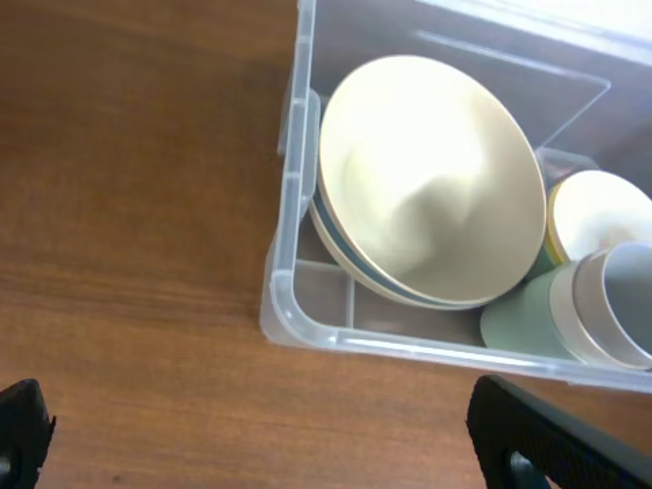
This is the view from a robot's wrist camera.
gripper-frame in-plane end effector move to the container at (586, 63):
26.7 cm right; 4.9 cm up
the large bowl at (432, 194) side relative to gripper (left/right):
right
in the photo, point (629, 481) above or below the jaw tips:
below
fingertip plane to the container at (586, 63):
32.2 cm
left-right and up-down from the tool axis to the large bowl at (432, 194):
14.9 cm right; 5.9 cm down
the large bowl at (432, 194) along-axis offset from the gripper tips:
30.0 cm
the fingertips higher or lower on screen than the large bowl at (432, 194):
lower
